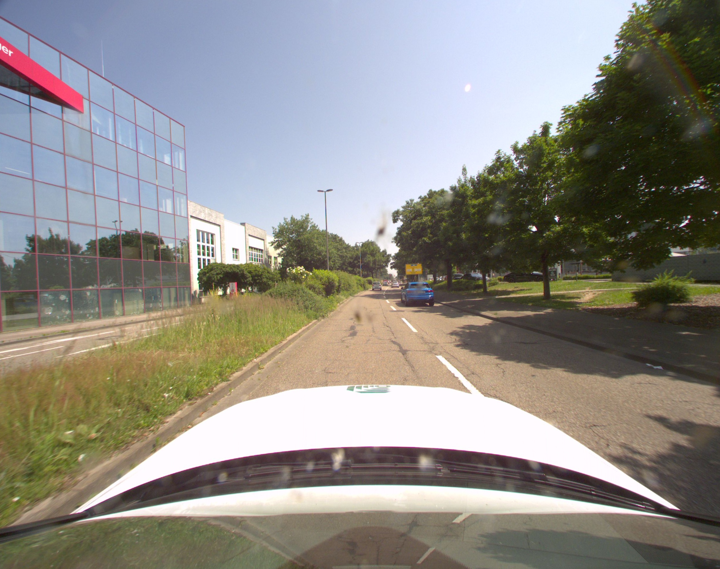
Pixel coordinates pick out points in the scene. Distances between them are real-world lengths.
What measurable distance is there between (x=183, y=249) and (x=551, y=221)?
3015cm

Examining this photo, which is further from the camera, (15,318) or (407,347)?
(15,318)

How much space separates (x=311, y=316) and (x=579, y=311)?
10.1 metres

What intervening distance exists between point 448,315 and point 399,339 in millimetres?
5891

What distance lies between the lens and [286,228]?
2098 inches

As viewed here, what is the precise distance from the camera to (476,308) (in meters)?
12.9

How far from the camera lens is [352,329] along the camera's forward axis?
28.8 feet

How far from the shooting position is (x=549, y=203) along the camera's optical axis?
8.62 meters

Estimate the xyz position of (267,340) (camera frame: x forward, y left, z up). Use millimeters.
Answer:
(6123, 2214, -1287)

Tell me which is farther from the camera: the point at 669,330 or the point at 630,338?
the point at 669,330

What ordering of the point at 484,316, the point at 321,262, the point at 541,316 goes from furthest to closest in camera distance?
the point at 321,262 → the point at 484,316 → the point at 541,316

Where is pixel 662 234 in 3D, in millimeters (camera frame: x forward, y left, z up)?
(8503, -9399, 1515)

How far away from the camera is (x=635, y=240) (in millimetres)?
9247

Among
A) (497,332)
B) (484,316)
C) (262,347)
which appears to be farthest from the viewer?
(484,316)

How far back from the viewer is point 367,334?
310 inches

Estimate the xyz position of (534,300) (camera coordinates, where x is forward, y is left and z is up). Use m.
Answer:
(14.24, -8.95, -0.93)

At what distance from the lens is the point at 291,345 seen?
6.54 m

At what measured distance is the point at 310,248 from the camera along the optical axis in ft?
180

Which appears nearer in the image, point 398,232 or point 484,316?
point 484,316

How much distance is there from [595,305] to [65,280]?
3052 centimetres

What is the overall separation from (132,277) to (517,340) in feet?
89.8

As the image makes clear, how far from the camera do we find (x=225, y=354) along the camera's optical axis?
4508 millimetres

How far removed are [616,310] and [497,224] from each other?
7.67 metres
